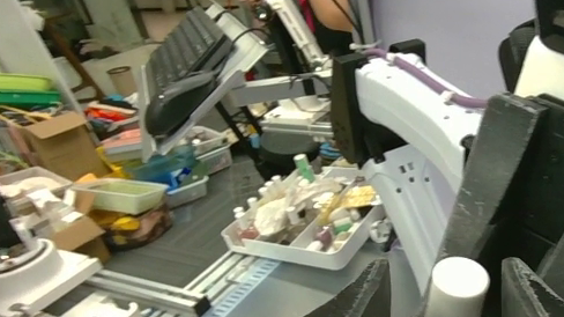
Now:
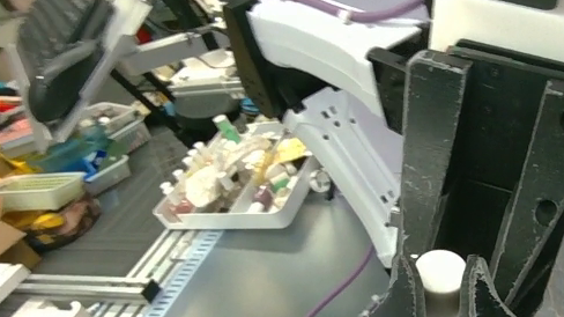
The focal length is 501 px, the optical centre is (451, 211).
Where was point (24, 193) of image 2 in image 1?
[113, 195]
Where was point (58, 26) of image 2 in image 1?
[186, 55]
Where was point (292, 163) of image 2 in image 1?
[358, 210]
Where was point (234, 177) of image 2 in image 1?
[301, 213]
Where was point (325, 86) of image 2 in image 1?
[409, 145]
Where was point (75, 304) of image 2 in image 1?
[133, 306]
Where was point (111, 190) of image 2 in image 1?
[186, 205]
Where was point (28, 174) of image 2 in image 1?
[121, 178]
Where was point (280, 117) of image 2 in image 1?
[360, 164]
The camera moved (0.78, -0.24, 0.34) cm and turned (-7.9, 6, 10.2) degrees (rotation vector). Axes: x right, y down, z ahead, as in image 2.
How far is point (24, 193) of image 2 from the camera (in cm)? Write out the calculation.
Match in image 1: (113, 195)
Lens distortion: small
Without the rotation = (113, 195) rotated by (7.9, -6, -10.2) degrees = (25, 192)
Disparity in x = 25 - 24 = 1 px, too small to triangulate
Depth by eye ~ 217.3 cm
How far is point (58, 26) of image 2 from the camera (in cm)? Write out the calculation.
Match in image 1: (186, 55)
Lens distortion: small
Without the rotation = (186, 55) rotated by (7.9, -6, -10.2) degrees = (65, 23)
Disparity in x = 65 - 58 = 7 px, too small to triangulate
Depth by eye ~ 60.5 cm
